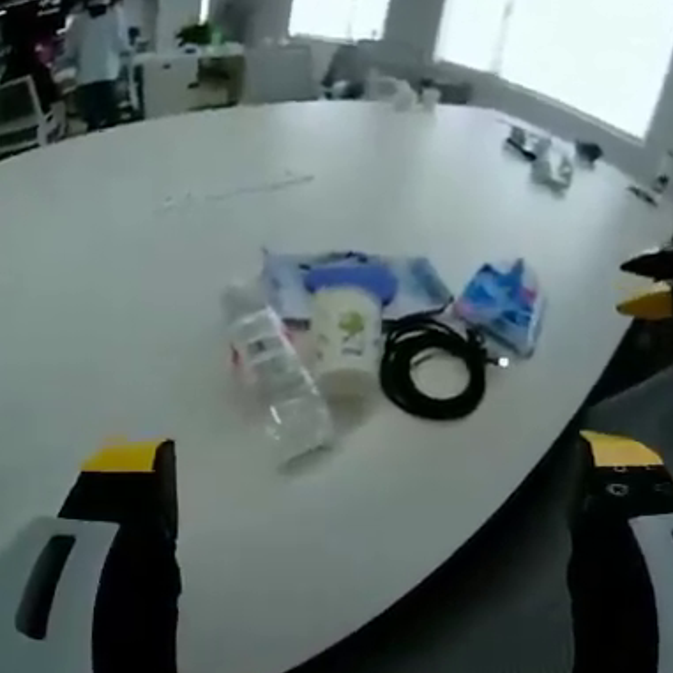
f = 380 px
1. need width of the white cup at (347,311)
Somewhere near 5.3 cm.
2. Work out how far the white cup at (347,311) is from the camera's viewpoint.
The camera is 32.4 cm from the white cup at (347,311).
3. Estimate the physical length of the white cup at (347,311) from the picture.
9.7 cm, roughly.
